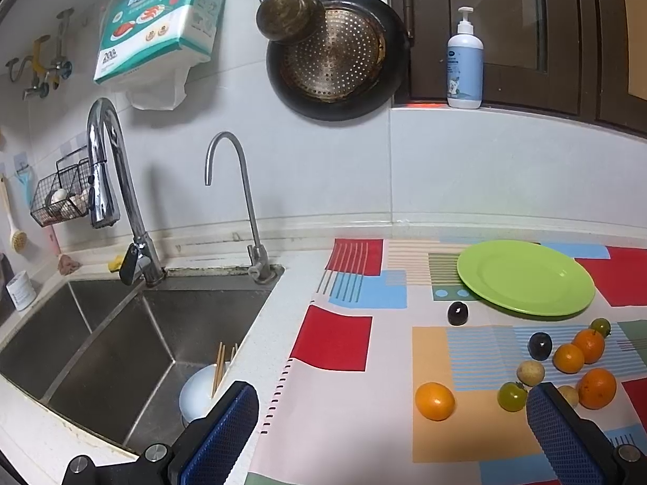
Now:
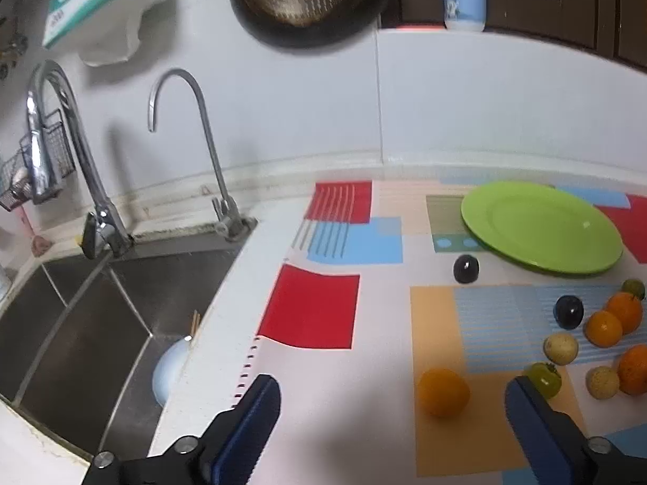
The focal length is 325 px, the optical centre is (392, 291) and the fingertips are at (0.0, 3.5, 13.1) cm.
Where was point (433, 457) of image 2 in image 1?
[426, 449]
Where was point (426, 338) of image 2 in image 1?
[423, 364]
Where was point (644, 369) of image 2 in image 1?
[599, 387]
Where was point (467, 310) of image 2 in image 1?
[456, 344]
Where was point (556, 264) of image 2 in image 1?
[533, 308]
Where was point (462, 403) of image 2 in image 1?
[449, 412]
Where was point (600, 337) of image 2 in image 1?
[564, 364]
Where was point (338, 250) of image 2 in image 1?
[354, 296]
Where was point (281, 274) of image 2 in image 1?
[308, 313]
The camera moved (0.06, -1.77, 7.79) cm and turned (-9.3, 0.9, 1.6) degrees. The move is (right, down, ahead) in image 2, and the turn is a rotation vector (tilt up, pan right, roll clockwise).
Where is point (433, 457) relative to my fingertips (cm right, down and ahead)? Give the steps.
In image 1: (426, 449)
Lens distortion: noticeable, but triangulation still works here
Corrected for the turn = (426, 449) rotated by (9.3, -0.9, -1.6) degrees = (422, 387)
Parallax in y = 387 − 457 = -70 px
Pixels from centre = 387 − 291 = 96 px
Depth = (focal length × move down − pixels from centre × move ahead) / parallax = (325 × (-1.77) − 96 × 7.79) / (-70) = (-575.25 − 747.84) / (-70) = -1323.09 / (-70) = 18.9 cm
Right of the camera ≈ 2.6 cm
Down from the camera ≈ 10.7 cm
From the fingertips = (right, down, depth) − fingertips = (2.6, 10.7, 18.9) − (0.0, 3.5, 13.1) = (2.6, 7.2, 5.8) cm
If I closed now, would that point be between the fingertips? no
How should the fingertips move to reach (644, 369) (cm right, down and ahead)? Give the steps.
In image 1: (599, 387)
Lens distortion: too large to triangulate
Estimated depth ≈ 18.8 cm
Right of the camera ≈ 19.2 cm
Down from the camera ≈ 5.9 cm
From the fingertips = (right, down, depth) − fingertips = (19.2, 5.9, 18.8) − (0.0, 3.5, 13.1) = (19.2, 2.4, 5.7) cm
If I closed now, would that point be between the fingertips? no
